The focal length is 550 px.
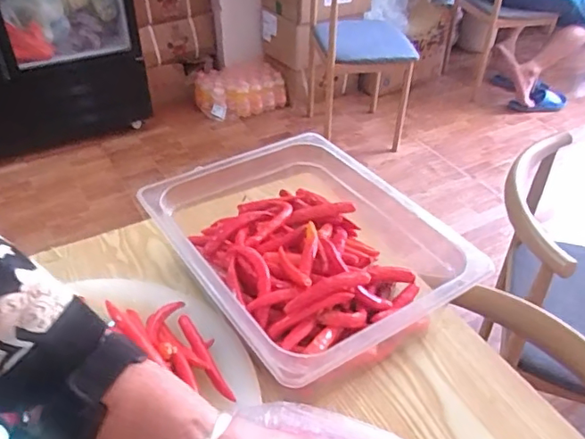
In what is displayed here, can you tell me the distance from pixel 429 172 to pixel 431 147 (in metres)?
0.110

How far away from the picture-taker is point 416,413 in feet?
1.734

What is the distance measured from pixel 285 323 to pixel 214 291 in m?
0.084

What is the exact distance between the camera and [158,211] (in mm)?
607

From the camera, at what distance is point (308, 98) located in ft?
7.949

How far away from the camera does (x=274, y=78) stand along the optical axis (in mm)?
2423

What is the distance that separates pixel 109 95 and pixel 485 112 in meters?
1.580

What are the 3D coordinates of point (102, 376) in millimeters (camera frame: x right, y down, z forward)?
(-108, 89, 310)

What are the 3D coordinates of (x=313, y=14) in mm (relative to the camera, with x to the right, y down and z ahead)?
(83, -807, 2154)

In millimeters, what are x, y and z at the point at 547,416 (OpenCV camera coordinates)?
(246, 189, 526)

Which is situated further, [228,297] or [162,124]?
[162,124]

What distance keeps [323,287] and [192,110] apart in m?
2.010

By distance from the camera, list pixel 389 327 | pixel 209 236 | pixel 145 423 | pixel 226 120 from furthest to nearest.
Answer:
pixel 226 120, pixel 209 236, pixel 389 327, pixel 145 423

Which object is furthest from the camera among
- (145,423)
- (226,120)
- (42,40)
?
(226,120)

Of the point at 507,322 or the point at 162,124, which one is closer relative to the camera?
the point at 507,322

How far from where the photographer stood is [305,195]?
736 mm

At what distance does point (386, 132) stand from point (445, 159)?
27.3cm

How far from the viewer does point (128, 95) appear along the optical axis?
2193 mm

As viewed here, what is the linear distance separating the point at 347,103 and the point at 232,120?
51.4cm

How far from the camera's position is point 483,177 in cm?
213.8

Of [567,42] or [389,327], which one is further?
[567,42]

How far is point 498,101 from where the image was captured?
2420mm

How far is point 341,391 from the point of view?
1.804 ft
